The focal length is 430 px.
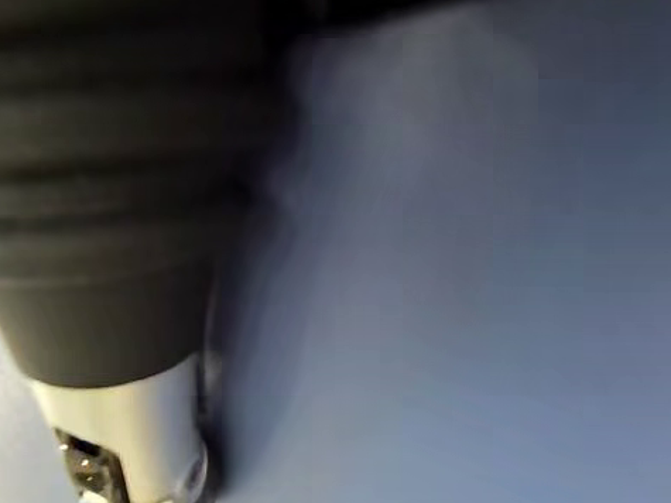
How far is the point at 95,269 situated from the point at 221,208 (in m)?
0.030

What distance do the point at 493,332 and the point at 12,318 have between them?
0.108m

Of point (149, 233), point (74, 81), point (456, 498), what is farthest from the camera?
point (456, 498)

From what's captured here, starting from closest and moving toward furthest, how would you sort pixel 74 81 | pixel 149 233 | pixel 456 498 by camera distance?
pixel 74 81, pixel 149 233, pixel 456 498

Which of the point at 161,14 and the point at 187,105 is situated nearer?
the point at 161,14

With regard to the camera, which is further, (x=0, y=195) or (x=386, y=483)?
(x=386, y=483)

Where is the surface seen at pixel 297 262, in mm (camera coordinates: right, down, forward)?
(-11, 3, 118)

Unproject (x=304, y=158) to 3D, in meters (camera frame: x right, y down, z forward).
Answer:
(-0.008, -0.024, 0.113)

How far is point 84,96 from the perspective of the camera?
6.0 cm

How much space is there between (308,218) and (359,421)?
62 mm

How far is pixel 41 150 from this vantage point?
2.69 inches

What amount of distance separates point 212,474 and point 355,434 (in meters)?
0.061

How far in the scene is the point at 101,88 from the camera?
0.200 ft

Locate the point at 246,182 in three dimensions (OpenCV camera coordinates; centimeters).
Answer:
(-2.4, -1.8, 11.3)

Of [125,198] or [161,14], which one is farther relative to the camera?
[125,198]

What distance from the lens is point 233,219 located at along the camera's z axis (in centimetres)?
8.2

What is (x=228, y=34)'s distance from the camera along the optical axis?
0.245 feet

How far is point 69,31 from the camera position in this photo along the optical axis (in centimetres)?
5.8

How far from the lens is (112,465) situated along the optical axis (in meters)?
0.089

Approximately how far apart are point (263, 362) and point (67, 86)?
0.093 metres

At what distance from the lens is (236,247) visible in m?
0.123

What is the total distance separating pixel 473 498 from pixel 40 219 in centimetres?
12.7

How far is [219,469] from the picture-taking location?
0.147m
